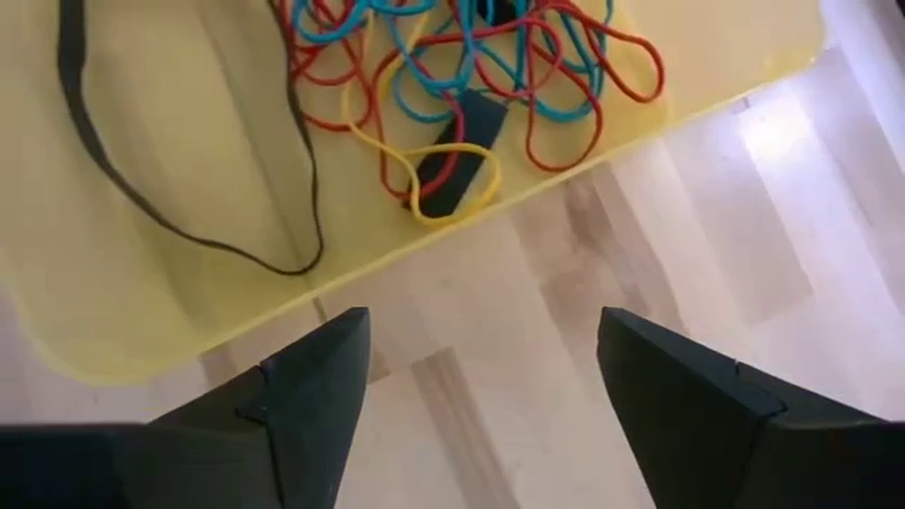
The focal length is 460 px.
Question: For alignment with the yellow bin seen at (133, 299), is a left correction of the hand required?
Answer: yep

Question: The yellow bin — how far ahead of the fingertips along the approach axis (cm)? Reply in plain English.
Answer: Roughly 5.1 centimeters.

